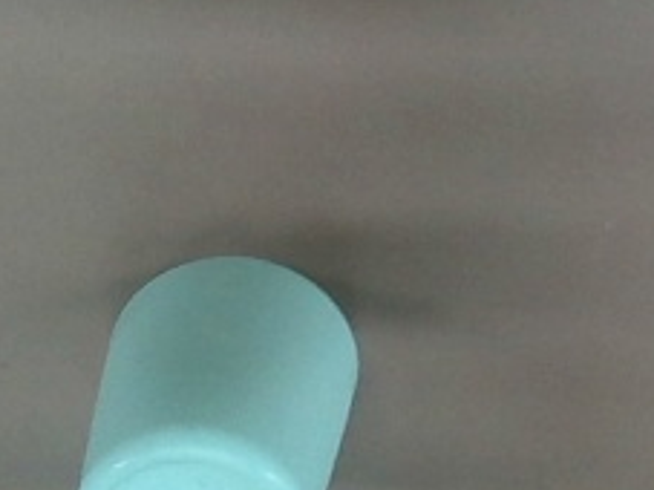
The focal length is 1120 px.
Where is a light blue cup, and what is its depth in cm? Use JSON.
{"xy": [231, 364], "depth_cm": 28.8}
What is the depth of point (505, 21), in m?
0.310
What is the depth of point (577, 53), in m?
0.315
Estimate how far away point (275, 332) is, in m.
0.306
